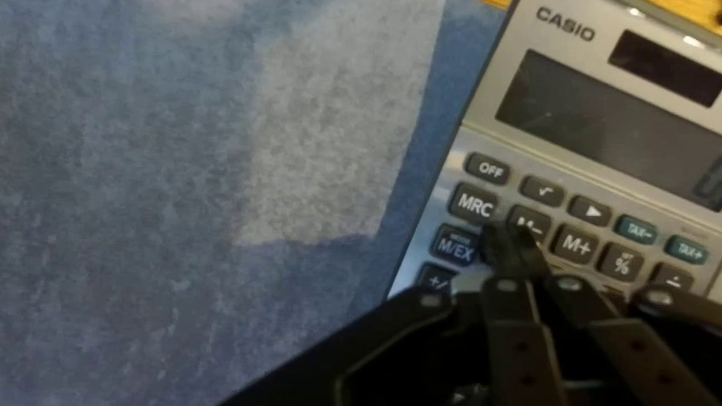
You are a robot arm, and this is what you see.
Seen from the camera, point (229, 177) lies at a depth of 18.3 centimeters.
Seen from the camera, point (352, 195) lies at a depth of 18.4 centimeters.
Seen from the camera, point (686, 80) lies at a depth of 15.7 centimeters.
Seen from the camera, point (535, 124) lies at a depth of 16.6 centimeters.
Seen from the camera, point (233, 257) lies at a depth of 18.7 centimeters.
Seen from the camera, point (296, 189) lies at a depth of 18.4 centimeters.
